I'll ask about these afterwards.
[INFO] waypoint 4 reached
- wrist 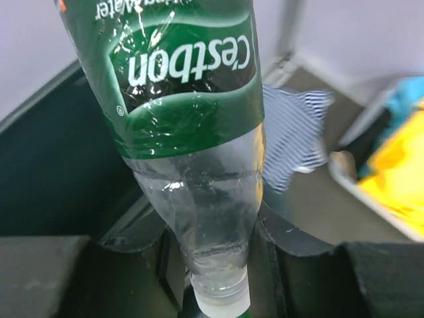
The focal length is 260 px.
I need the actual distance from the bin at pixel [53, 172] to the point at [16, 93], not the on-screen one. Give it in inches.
around 4.6 inches

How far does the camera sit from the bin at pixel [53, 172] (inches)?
around 13.1 inches

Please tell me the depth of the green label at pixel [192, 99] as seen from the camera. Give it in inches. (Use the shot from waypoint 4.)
around 2.6 inches

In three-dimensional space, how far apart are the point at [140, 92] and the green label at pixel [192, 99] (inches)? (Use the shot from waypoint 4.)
around 0.5 inches

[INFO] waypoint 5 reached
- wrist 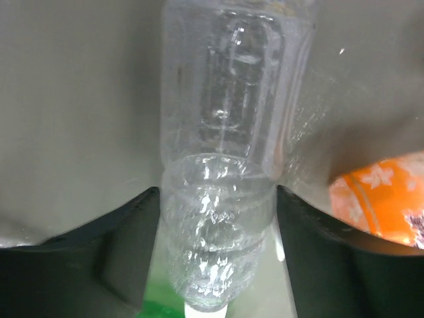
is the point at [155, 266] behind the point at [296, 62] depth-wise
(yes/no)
yes

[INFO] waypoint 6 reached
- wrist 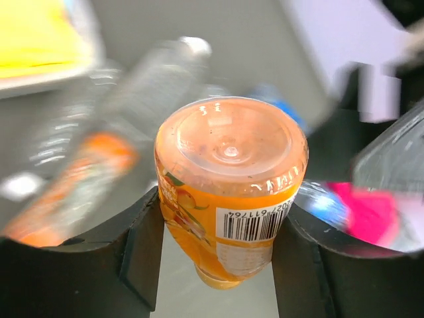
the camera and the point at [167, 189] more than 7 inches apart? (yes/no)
no

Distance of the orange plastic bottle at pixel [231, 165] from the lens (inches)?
around 3.5 inches

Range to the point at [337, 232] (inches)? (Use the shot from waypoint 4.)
around 20.3 inches

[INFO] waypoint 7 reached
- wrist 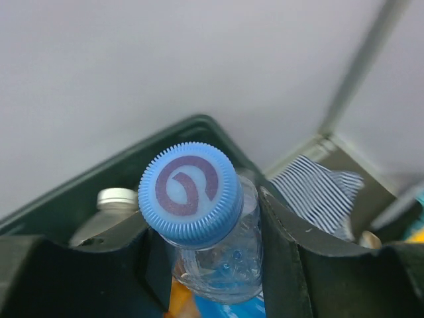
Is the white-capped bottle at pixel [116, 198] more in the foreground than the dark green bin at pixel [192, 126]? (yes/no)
yes

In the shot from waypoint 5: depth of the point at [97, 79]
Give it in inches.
around 5.7 inches

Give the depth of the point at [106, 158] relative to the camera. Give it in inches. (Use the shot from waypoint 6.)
around 13.3 inches

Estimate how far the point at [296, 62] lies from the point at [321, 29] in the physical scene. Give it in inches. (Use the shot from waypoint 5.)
around 0.8 inches

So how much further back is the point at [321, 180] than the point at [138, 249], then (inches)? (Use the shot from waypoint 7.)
around 22.5 inches

